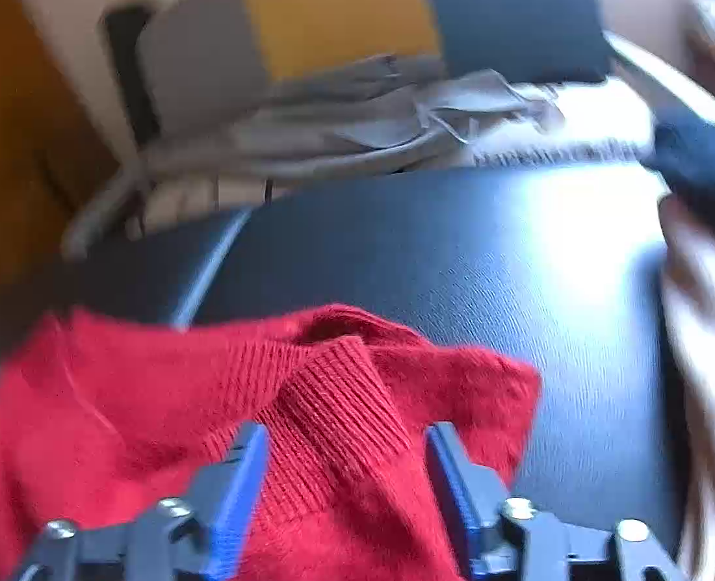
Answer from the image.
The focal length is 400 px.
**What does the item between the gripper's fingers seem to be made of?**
Soft knitted fabric, perhaps wool or cotton.

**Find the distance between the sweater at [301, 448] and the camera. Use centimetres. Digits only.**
16.5

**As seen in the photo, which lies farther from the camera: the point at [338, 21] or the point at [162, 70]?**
point at [162, 70]

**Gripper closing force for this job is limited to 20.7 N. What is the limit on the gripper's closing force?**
20.7 N

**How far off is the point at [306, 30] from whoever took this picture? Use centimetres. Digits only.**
73.3

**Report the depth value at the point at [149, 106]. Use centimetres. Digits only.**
95.3

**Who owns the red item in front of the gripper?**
The photo can't tell us that.

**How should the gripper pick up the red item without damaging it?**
Pinch a fold gently and lift slowly.

